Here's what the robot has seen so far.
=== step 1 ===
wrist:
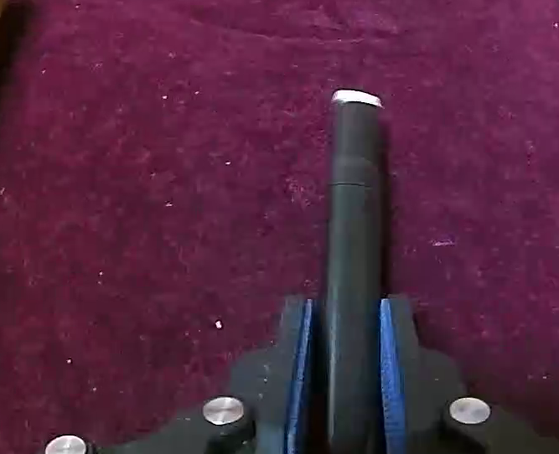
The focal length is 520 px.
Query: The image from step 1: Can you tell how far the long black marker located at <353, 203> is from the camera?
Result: 134mm.
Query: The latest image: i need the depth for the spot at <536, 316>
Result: 128mm.
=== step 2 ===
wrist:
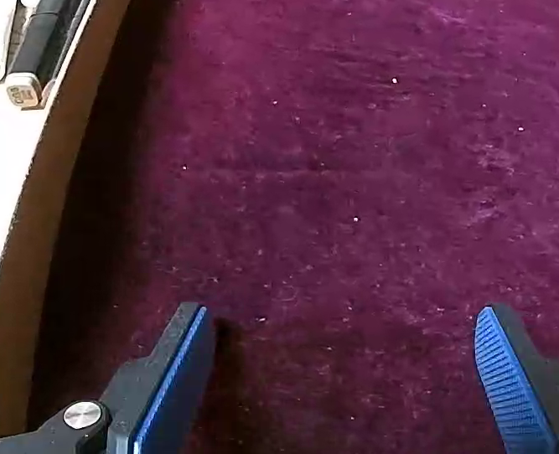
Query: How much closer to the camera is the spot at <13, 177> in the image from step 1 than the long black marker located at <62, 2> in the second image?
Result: 27mm.
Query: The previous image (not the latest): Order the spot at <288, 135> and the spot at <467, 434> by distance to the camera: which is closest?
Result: The spot at <467, 434>.
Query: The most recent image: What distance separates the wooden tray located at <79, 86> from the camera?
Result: 141mm.
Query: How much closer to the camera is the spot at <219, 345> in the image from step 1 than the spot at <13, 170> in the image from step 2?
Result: 27mm.
